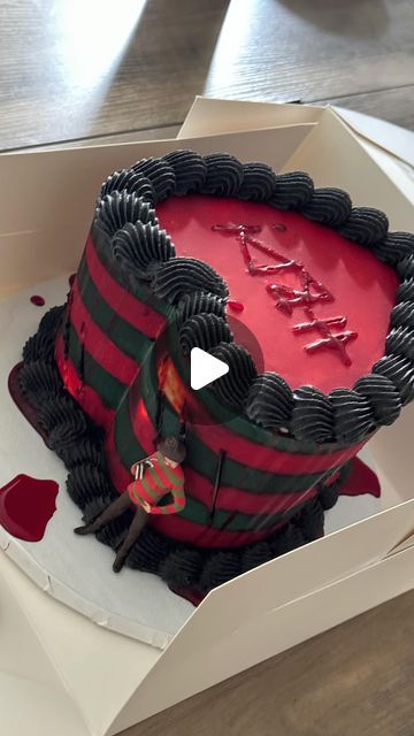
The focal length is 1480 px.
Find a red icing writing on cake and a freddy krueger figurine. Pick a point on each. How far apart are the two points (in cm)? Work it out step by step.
Red icing writing on cake: pixel (291, 293), depth: about 93.4 cm
Freddy krueger figurine: pixel (146, 495), depth: about 91.0 cm
Difference across the image: about 15.5 cm
Depth difference = 93.4 - 91.0 = 2.4 cm
Straight-line distance = sqrt(difference across the image^2 + depth difference^2) = sqrt(15.5^2 + 2.4^2) = 15.7 cm
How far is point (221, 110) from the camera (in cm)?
108.0
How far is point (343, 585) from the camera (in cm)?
86.7
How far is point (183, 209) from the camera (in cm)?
95.6
